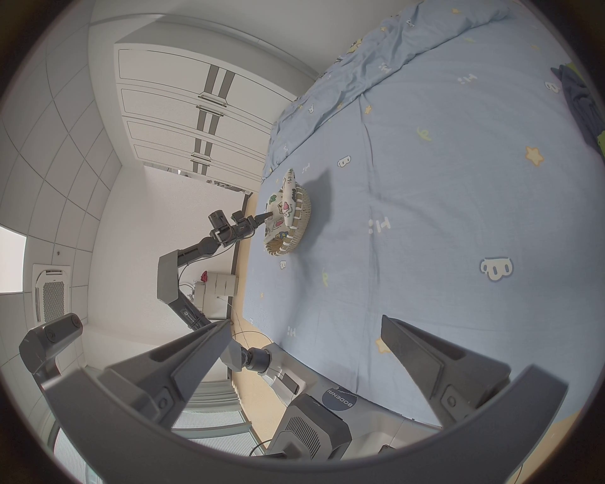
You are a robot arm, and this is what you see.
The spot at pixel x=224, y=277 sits 2.751 m from the camera.
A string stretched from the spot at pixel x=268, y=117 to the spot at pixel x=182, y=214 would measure 2.399 m.
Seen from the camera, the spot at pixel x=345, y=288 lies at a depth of 0.372 m.
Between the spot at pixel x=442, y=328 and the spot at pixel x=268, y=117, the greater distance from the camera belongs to the spot at pixel x=268, y=117.
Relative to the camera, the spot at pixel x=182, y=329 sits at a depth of 2.368 m.
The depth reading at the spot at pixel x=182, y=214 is 2.509 m.
